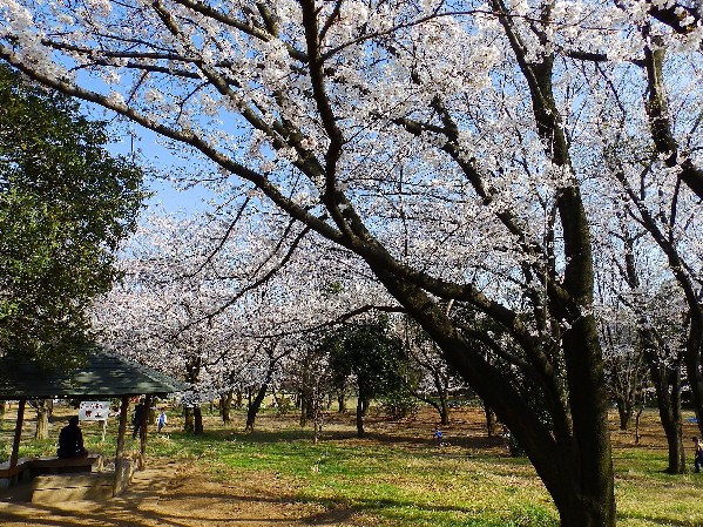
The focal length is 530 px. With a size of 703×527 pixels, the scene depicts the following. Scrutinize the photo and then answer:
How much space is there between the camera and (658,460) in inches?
657

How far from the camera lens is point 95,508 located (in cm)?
897

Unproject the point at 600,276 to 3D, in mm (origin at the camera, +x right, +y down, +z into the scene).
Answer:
(7328, 379, 15616)

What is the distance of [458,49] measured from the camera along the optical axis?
19.1ft

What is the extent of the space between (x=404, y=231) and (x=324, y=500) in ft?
17.6

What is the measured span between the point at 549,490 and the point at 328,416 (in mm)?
31506

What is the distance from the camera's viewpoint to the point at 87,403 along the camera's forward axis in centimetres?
1776

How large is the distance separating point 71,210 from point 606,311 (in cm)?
1155

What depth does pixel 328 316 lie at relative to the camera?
57.8ft

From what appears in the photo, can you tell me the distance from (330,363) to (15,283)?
15769 mm

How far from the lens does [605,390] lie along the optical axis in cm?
511

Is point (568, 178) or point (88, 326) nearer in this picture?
point (568, 178)

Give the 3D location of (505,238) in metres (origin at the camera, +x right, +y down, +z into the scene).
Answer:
(1.85, -0.30, 6.37)

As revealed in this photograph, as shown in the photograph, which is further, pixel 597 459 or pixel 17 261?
pixel 17 261

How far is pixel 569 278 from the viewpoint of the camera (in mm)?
5630

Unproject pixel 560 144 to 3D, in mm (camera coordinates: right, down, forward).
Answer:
(2298, -1304, 5833)

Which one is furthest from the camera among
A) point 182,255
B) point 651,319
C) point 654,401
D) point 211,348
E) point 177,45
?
point 654,401

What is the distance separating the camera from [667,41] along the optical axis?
18.5 feet

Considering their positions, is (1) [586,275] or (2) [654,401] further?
(2) [654,401]

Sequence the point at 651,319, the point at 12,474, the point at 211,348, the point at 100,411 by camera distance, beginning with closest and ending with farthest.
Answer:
the point at 12,474
the point at 651,319
the point at 100,411
the point at 211,348

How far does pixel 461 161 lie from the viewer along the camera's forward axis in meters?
5.78

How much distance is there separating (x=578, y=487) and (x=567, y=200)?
2.90m

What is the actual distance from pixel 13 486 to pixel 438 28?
11082 mm
